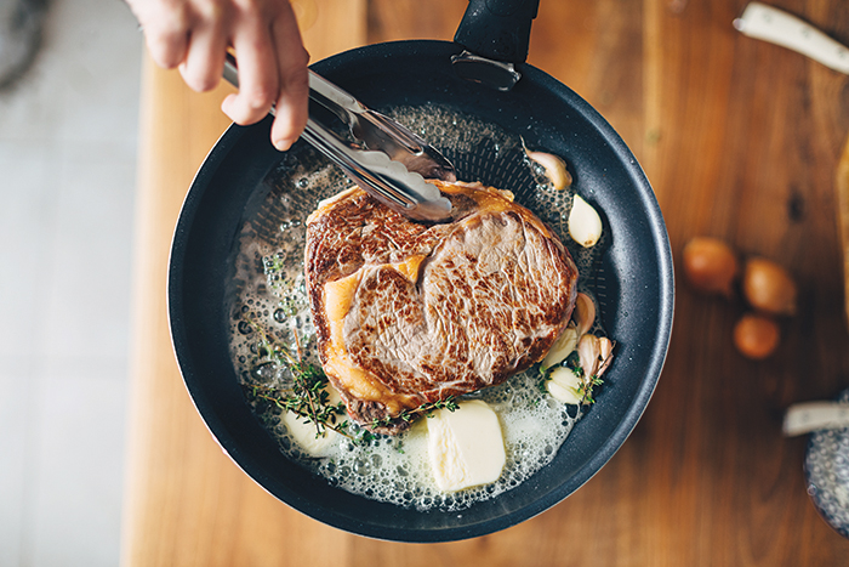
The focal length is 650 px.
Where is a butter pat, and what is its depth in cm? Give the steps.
Position in the image: (465, 446)
Edge pixels: (461, 489), (469, 401)
Size in pixels = sqrt((469 - 461)^2 + (489 - 401)^2) = 88 px
Actual size ≈ 5.1 cm
Depth = focal length * actual size / size in pixels = 650 * 5.1 / 88 = 37.7 cm
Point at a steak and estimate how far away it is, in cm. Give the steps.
Position in the image: (431, 298)
Edge pixels: (314, 324), (576, 268)
Size in pixels = sqrt((576 - 314)^2 + (324 - 268)^2) = 268 px
Actual size ≈ 14.8 cm
Depth = focal length * actual size / size in pixels = 650 * 14.8 / 268 = 35.9 cm
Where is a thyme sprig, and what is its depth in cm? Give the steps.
Position in the image: (319, 396)
Edge pixels: (258, 359), (453, 410)
Size in pixels = sqrt((453 - 258)^2 + (410 - 359)^2) = 202 px
Actual size ≈ 11.4 cm
Depth = focal length * actual size / size in pixels = 650 * 11.4 / 202 = 36.7 cm
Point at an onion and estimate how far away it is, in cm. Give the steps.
Position in the image: (711, 266)
Edge pixels: (691, 239), (731, 295)
Size in pixels = sqrt((731 - 691)^2 + (295 - 239)^2) = 69 px
Actual size ≈ 4.4 cm
Depth = focal length * actual size / size in pixels = 650 * 4.4 / 69 = 41.4 cm
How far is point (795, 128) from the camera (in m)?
0.441
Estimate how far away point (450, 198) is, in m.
0.368
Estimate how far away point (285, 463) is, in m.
0.379
